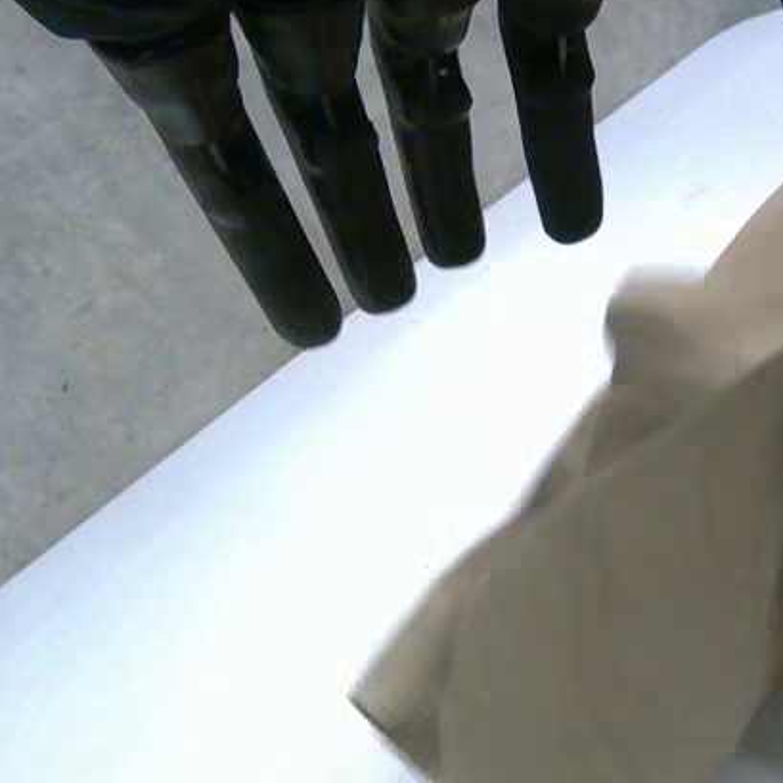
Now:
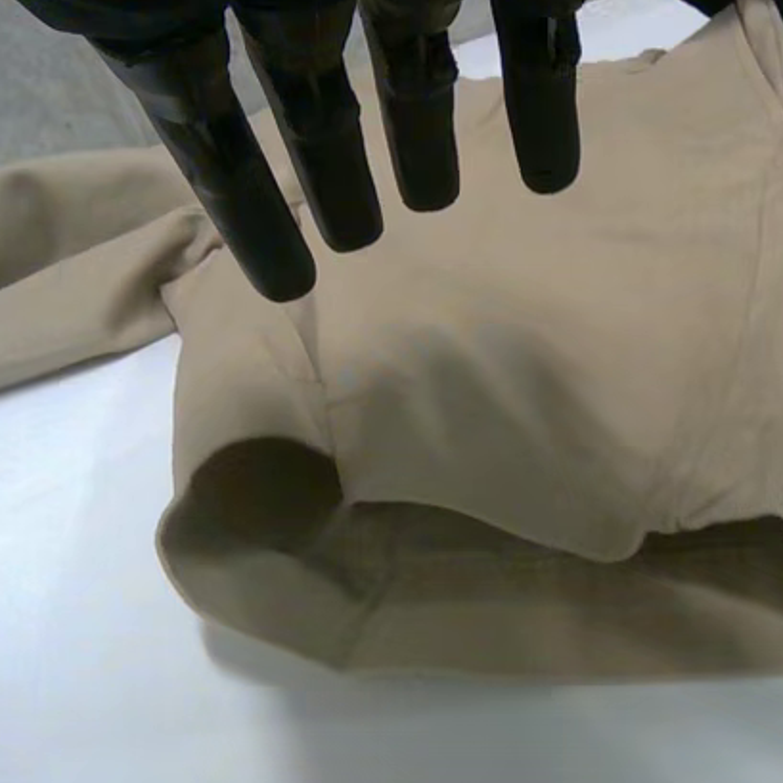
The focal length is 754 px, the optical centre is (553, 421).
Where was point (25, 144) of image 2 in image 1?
[234, 357]
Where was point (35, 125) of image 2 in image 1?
[239, 338]
